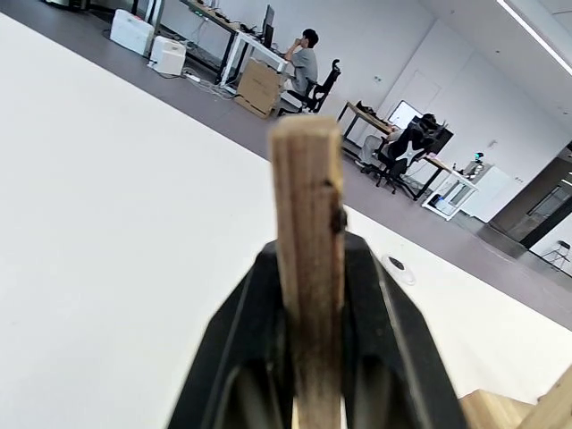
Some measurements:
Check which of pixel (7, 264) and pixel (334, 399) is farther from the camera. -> pixel (7, 264)
